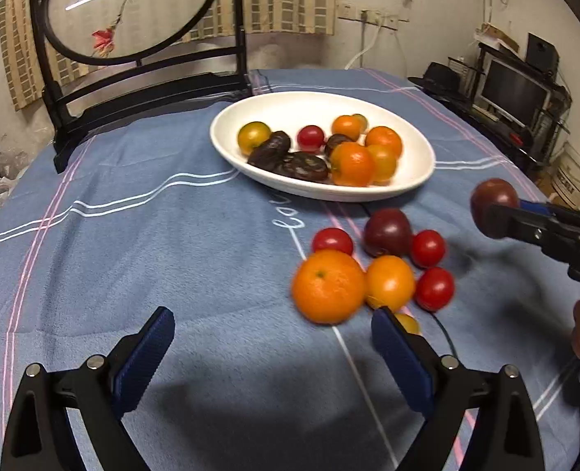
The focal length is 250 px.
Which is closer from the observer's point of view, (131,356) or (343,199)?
(131,356)

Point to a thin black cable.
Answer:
[445,332]

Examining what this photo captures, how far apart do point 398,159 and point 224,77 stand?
0.31 m

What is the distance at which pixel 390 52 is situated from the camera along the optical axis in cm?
95.8

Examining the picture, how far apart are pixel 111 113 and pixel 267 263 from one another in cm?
39.2

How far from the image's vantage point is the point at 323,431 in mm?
105

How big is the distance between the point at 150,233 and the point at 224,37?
1.01m

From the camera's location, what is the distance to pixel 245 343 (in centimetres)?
13.8

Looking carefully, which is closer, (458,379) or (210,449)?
(458,379)

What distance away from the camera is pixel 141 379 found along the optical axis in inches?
2.67

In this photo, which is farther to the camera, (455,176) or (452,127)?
(452,127)

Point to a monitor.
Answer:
[514,90]

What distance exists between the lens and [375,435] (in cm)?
10.1

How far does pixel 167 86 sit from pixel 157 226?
0.952 feet

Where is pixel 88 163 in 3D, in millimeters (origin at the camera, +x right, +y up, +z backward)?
(-289, 108, -268)

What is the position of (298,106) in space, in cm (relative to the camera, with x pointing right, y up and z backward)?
(1.5, 18.9, -33.8)

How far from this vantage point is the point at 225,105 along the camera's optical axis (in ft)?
1.26

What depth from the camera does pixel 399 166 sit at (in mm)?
264

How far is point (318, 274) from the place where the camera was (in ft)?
0.45
